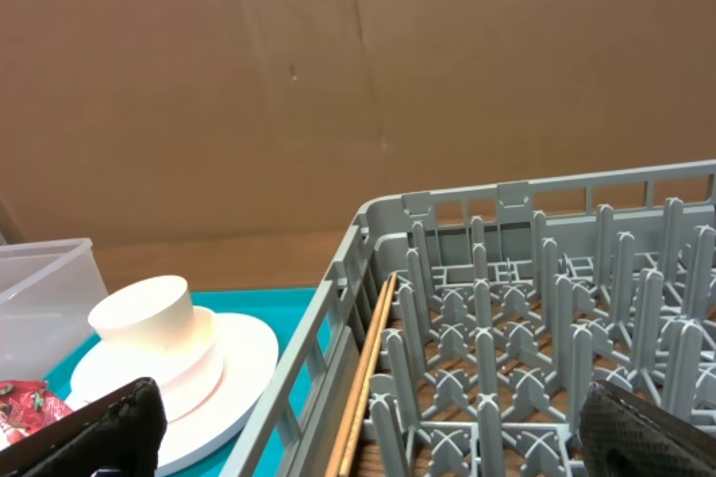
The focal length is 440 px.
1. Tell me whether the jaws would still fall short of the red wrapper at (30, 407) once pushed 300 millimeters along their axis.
no
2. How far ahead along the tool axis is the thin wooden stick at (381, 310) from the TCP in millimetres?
about 274 millimeters
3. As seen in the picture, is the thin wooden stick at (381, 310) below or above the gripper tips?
above
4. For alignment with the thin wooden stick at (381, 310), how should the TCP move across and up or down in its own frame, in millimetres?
right by 8 millimeters and down by 157 millimeters
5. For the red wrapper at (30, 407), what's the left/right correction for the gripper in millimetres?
left by 264 millimeters
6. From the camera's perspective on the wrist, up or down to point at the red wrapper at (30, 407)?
down
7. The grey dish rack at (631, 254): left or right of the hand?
right
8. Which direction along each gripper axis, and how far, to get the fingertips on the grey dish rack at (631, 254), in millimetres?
right by 195 millimeters, down by 74 millimeters and forward by 224 millimeters
